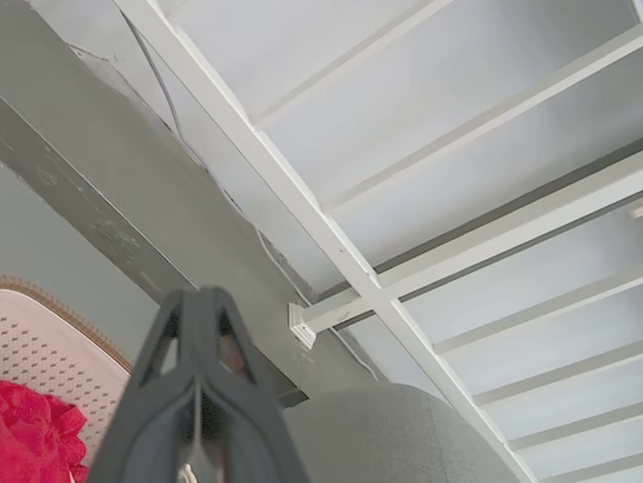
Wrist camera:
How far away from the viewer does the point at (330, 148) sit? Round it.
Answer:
Depth: 111 cm.
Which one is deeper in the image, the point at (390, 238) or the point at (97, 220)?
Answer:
the point at (390, 238)
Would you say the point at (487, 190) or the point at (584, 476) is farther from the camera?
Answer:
The point at (584, 476) is further.
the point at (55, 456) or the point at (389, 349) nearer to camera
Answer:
The point at (55, 456), I think.
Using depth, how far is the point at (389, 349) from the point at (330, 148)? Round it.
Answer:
50 cm
